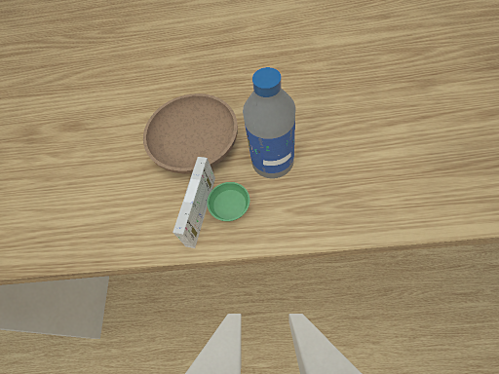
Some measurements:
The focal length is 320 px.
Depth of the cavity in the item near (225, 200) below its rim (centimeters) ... 1.1 cm
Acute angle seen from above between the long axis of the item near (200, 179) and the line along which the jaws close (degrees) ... 78°
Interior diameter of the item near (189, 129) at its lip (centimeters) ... 13.4 cm
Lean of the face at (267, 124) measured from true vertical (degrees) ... 30°
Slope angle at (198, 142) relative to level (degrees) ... 0°
